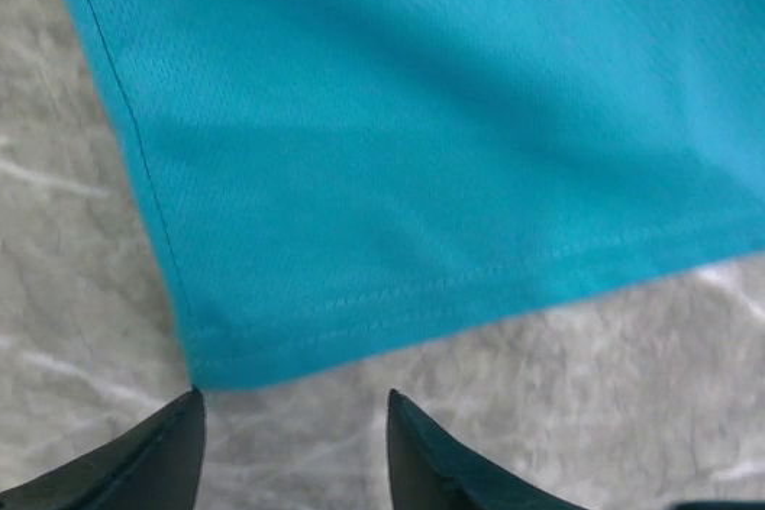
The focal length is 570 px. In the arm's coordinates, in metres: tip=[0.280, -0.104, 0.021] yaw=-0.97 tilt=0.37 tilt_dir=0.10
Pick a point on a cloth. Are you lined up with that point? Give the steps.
Cloth: at (370, 171)
Spot straight below the gripper: (285, 375)
Error right in the picture: about 0.022 m
Error up in the picture: about 0.055 m
Picture right, in the arm's axes = (cos(yaw), sin(yaw)) = (cos(-0.97), sin(-0.97)) = (0.565, -0.825)
Picture up, in the arm's axes = (-sin(yaw), cos(yaw)) = (0.825, 0.565)
Move = error right * picture right + error up * picture up = 0.022 * (0.565, -0.825) + 0.055 * (0.825, 0.565) = (0.058, 0.013) m
Target = tip + move = (0.280, -0.104) + (0.058, 0.013) = (0.338, -0.091) m
Distance to move = sqrt(0.058^2 + 0.013^2) = 0.059 m
Lined up (within 0.02 m)? 0.059 >= 0.02, so no
